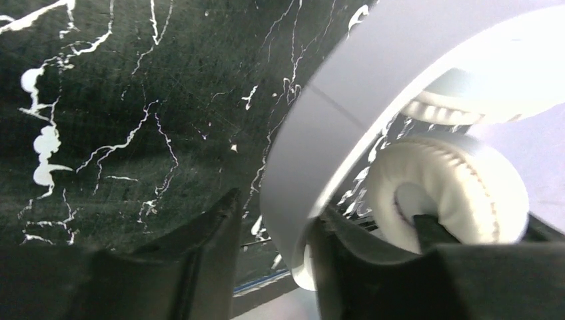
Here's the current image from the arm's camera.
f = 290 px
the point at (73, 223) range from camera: 14.4 cm
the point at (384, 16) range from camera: 8.4 cm
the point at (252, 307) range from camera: 36.0 cm
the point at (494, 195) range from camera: 12.3 cm
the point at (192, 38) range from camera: 13.3 cm
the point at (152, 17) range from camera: 11.7 cm
